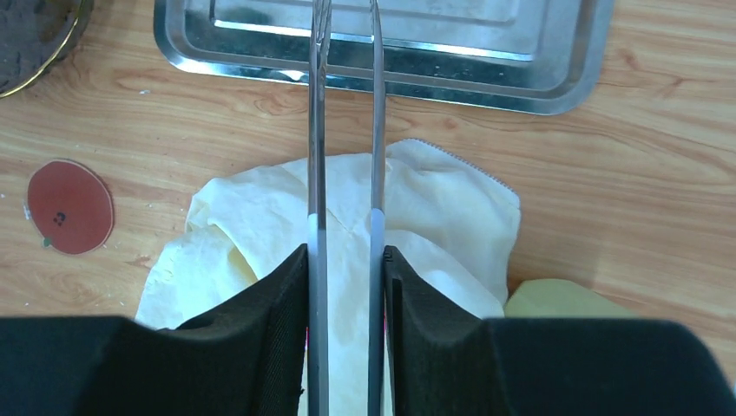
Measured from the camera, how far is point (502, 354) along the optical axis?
0.106 ft

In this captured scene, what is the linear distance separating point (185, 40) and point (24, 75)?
0.13 metres

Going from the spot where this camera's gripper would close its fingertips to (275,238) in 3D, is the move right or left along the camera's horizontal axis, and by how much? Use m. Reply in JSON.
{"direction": "left", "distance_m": 0.049}

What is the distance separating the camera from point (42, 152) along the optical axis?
0.33 meters

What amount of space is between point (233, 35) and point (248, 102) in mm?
56

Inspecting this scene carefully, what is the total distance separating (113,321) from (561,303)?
26.0cm

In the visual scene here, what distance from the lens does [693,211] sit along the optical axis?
11.24 inches

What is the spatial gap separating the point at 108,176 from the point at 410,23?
0.955 feet

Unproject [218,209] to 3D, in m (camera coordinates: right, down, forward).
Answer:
(-0.096, 0.002, 0.245)

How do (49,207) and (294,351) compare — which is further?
(49,207)

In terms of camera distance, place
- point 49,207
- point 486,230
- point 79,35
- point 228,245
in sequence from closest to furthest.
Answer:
point 228,245 < point 486,230 < point 79,35 < point 49,207

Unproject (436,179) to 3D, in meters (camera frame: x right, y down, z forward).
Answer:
(0.050, -0.018, 0.261)

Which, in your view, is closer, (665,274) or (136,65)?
(665,274)

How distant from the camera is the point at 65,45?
0.28 m

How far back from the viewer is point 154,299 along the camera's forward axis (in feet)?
0.83

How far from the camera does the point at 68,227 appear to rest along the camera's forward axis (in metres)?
0.34

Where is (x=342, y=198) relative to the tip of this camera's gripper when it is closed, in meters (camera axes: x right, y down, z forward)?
(-0.008, -0.024, 0.085)

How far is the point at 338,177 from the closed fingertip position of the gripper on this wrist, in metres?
0.10

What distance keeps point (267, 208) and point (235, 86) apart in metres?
0.13

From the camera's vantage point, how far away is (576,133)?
0.29 meters

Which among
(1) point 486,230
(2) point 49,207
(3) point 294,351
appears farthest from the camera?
(2) point 49,207

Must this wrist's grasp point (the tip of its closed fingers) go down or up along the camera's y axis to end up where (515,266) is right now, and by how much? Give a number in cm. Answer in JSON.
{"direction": "down", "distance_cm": 3.0}

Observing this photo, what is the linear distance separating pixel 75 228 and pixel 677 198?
0.51 m

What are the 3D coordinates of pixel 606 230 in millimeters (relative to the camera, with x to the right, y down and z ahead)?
(191, 19, 293)

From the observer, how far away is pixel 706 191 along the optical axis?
283 mm

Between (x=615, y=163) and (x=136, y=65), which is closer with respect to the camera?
(x=615, y=163)

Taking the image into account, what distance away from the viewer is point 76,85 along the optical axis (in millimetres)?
323
